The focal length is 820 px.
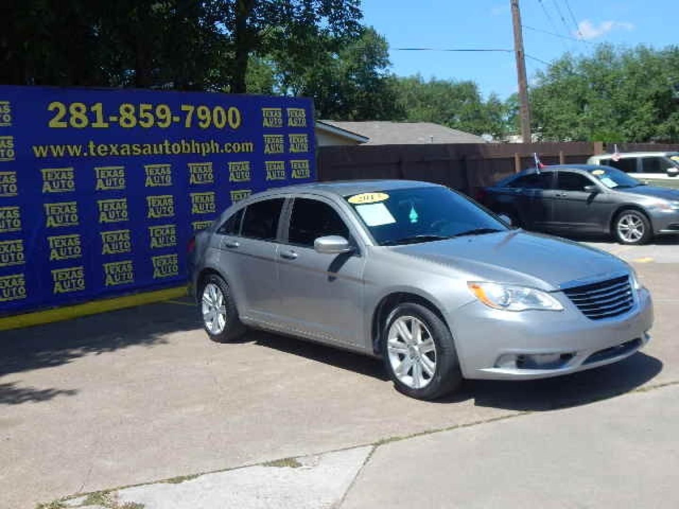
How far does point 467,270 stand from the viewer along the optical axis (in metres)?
5.83

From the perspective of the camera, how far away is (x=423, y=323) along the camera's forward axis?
5902mm

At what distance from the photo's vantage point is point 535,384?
6273mm

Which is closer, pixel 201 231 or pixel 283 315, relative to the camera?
pixel 283 315

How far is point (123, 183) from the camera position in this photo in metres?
11.0

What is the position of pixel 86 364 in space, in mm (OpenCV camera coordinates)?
(-2403, 1041, 7828)

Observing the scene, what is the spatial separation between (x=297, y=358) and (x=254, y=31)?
414 inches

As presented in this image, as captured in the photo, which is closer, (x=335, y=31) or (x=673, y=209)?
(x=673, y=209)

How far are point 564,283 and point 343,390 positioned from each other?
6.29 feet

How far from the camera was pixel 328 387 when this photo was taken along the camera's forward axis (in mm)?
6566

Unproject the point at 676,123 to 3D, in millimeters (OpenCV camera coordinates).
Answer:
(17616, -6866, 43094)

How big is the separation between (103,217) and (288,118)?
3.63 metres

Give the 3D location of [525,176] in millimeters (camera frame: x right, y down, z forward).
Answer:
(3708, -1569, 16469)

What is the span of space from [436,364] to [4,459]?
2943 millimetres

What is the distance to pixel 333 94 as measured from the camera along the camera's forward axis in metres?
57.1

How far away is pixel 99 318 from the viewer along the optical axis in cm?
1031

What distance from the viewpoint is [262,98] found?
12766 millimetres

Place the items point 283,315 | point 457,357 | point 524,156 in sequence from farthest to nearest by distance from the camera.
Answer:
point 524,156, point 283,315, point 457,357

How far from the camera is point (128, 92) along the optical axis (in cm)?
1103

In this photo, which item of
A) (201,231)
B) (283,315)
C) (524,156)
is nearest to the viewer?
(283,315)

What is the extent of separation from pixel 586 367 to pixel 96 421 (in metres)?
3.50

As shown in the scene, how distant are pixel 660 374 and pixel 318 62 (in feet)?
50.7

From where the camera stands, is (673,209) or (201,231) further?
(673,209)
